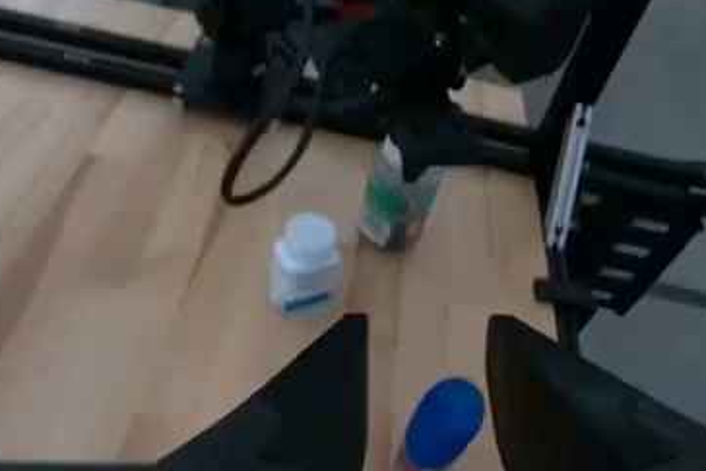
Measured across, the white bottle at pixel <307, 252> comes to 5.4 cm.
